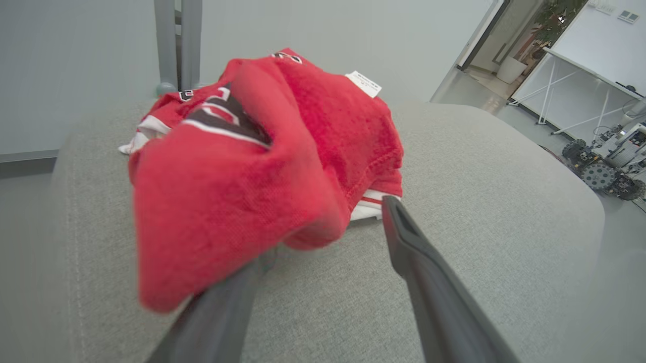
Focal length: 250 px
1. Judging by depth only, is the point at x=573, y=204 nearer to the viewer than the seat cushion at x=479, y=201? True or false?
False.
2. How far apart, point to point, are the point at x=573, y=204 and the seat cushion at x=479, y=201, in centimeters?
About 34.6 centimeters.
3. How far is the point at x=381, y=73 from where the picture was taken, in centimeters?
About 85.5 centimeters.
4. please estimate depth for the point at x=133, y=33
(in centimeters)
About 44.3 centimeters.
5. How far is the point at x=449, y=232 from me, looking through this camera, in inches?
About 10.8 inches.
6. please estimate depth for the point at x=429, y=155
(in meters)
About 0.386 meters.
